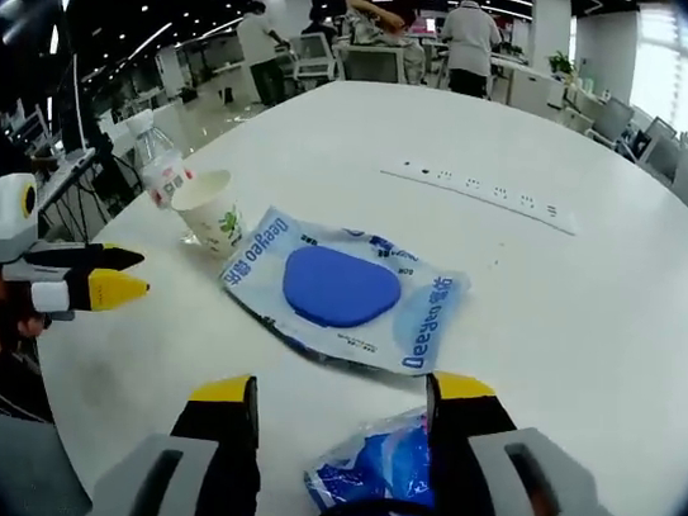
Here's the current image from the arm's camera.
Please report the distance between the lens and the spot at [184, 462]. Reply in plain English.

The depth is 44 millimetres.

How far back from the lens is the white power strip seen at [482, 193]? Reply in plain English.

319 millimetres from the camera.

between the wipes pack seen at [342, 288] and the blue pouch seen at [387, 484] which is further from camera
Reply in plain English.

The wipes pack is further away.

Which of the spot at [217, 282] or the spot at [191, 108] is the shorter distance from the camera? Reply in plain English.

The spot at [217, 282] is closest.

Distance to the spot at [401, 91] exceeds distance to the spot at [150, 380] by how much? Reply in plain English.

Roughly 505 millimetres farther from the camera.

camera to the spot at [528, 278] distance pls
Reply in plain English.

Close to 224 millimetres.

